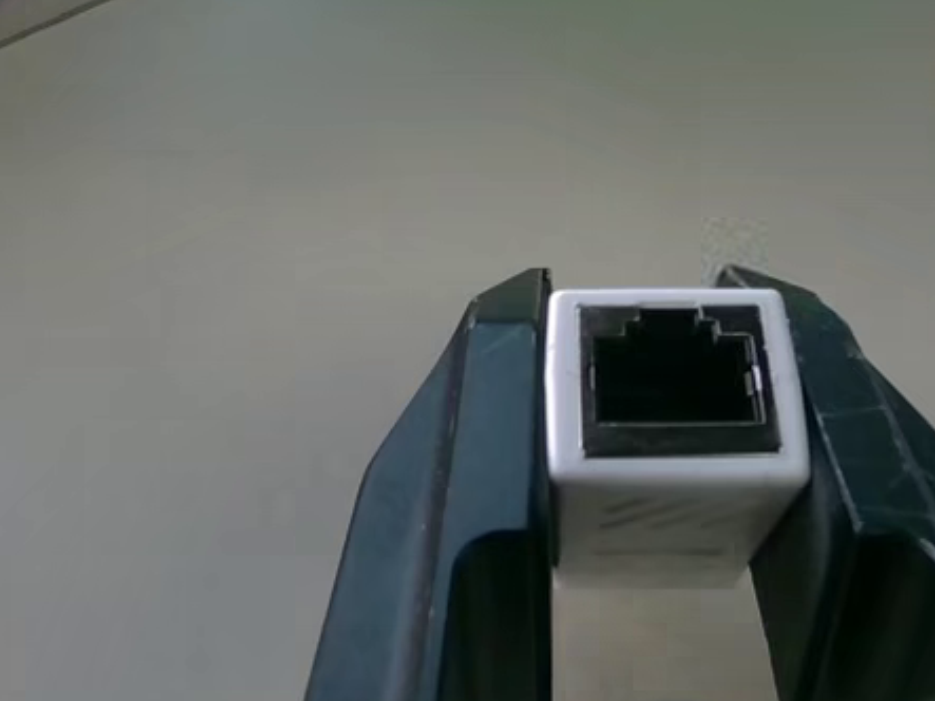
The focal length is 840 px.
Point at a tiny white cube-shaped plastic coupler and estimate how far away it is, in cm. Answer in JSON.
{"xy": [676, 408], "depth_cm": 7.6}
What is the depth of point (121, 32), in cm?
15.9
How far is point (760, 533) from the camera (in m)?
0.071
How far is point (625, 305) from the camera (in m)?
0.073
